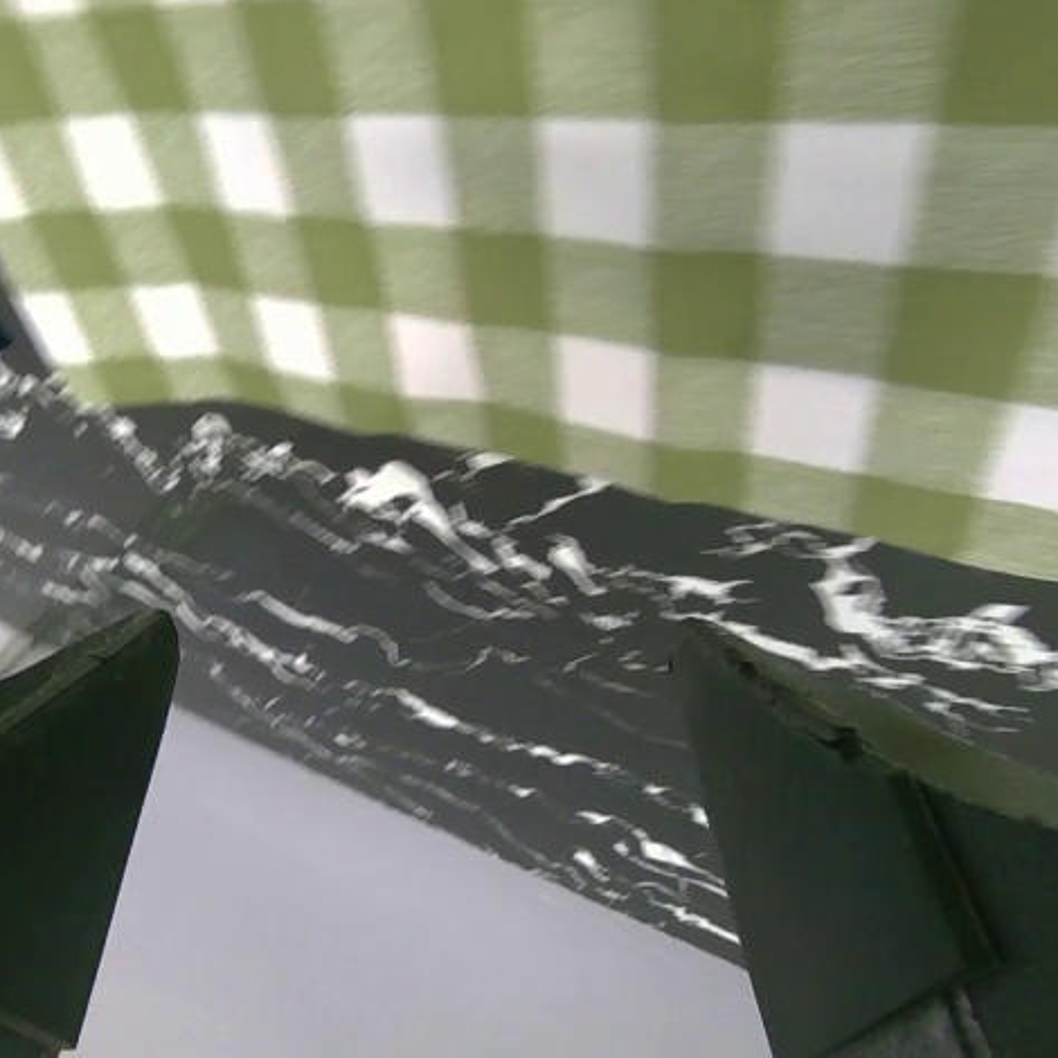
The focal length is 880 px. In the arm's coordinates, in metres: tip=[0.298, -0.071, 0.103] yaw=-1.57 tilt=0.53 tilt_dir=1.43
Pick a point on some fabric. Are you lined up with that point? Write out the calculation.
Fabric: pixel (768, 246)
Going straight down, the gripper lands at: (626, 366)
Gap right in the image ≈ 0.023 m
Gap up in the image ≈ 0.038 m
Image right, in the arm's axes = (cos(yaw), sin(yaw)) = (cos(-1.57), sin(-1.57)) = (0.001, -1.000)
Image up, in the arm's axes = (-sin(yaw), cos(yaw)) = (1.000, 0.001)
Move = gap right * image right + gap up * image up = 0.023 * (0.001, -1.000) + 0.038 * (1.000, 0.001) = (0.038, -0.023) m
Goal = tip + move = (0.298, -0.071) + (0.038, -0.023) = (0.336, -0.094) m
Length of the move = sqrt(0.038^2 + (-0.023)^2) = 0.044 m
Lined up (within 0.02 m)? 0.044 >= 0.02, so no
